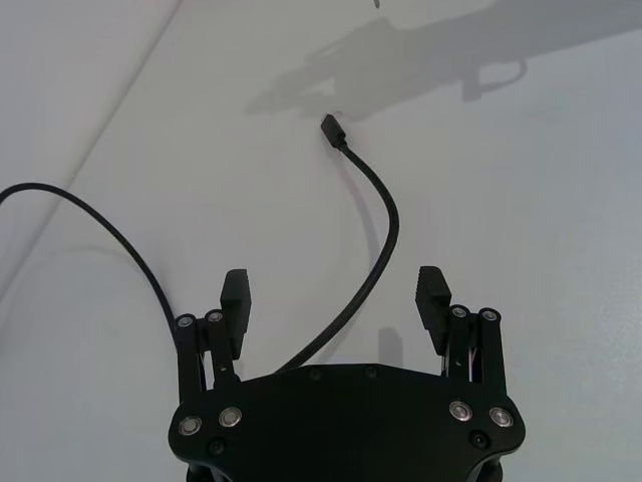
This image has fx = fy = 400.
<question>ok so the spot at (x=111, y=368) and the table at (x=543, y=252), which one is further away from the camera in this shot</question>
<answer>spot at (x=111, y=368)</answer>
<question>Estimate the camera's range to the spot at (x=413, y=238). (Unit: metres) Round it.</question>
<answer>0.28</answer>
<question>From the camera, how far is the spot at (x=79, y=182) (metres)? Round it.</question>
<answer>0.43</answer>
